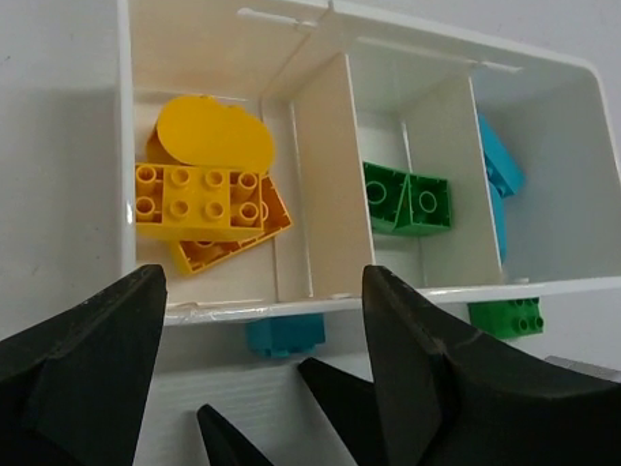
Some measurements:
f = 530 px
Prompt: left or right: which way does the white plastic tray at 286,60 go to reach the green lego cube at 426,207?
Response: right

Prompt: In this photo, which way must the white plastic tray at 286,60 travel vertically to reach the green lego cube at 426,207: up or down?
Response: down

